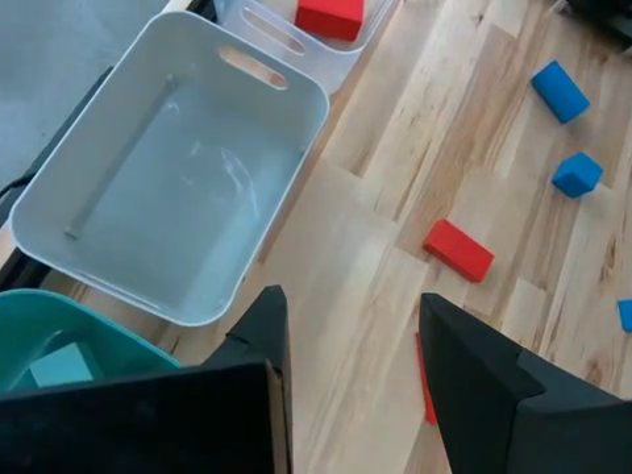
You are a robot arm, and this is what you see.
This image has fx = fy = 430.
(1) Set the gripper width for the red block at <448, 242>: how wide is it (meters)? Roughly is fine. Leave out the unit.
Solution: 0.03
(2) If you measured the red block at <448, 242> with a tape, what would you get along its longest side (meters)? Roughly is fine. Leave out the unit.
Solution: 0.06
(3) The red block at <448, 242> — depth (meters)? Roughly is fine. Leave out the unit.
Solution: 0.39
